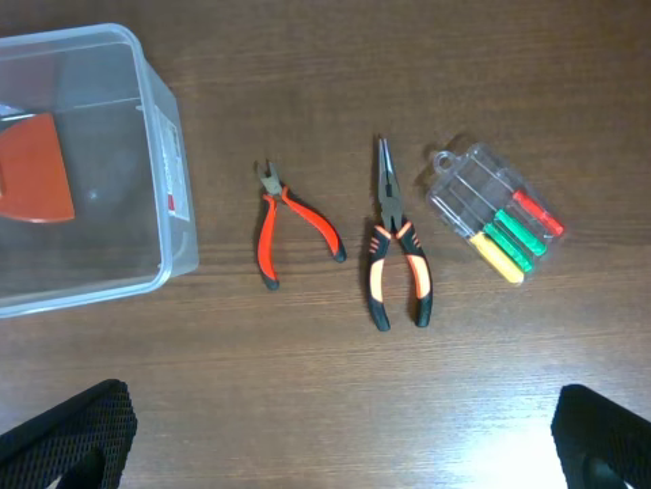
Prompt: Judging by the photo, is the pliers at (275, 190) left of the gripper fingertips or right of them?
Response: Left

Prompt: If you use the pliers at (275, 190) as a reference, is the screwdriver pack at (484, 201) on the left or the right in the photo?
Response: Right

Prompt: Will moving the gripper forward by 5 inches overshoot the pliers at (275, 190) at the fingertips? Answer yes or no.
Response: No

Prompt: Would the fingertips end up beyond the screwdriver pack at (484, 201) if the gripper moved forward exactly 20 inches? Answer yes or no.
Response: Yes

